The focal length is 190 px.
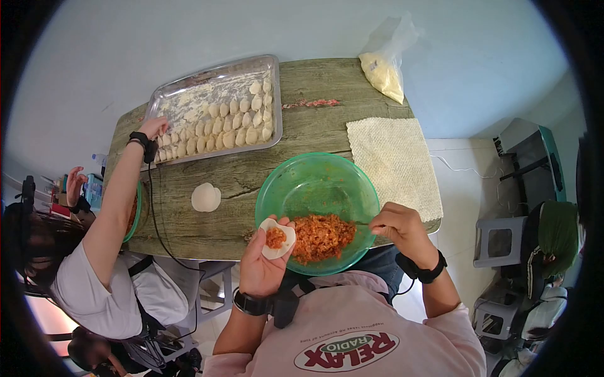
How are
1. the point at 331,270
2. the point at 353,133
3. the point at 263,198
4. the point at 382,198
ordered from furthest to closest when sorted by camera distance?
1. the point at 353,133
2. the point at 382,198
3. the point at 263,198
4. the point at 331,270

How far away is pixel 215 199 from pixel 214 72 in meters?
0.42

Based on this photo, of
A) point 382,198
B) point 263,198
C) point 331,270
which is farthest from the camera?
point 382,198

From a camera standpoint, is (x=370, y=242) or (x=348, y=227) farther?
(x=348, y=227)

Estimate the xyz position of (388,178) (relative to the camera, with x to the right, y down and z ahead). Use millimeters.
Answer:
(217, -5, 428)

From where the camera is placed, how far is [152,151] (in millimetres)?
422

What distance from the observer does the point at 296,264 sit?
0.34 m

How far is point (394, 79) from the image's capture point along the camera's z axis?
0.47 metres

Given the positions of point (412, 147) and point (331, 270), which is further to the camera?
point (412, 147)

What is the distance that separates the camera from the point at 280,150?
1.558ft

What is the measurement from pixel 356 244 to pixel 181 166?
0.50m

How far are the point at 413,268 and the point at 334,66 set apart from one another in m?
0.60

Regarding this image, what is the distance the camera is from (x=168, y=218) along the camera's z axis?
0.45m

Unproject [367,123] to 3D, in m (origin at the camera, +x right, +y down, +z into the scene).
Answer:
(0.180, -0.150, 0.465)

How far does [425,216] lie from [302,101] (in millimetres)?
452

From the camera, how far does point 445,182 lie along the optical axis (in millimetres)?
1448

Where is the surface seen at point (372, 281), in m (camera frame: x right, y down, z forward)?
(0.191, 0.259, 0.422)

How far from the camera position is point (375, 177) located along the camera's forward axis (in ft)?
1.40

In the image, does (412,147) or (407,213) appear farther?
(412,147)

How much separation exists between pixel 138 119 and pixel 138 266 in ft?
1.85

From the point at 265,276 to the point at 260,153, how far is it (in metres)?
0.30

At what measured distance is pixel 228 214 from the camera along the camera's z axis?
17.36 inches

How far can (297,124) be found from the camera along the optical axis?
490 millimetres
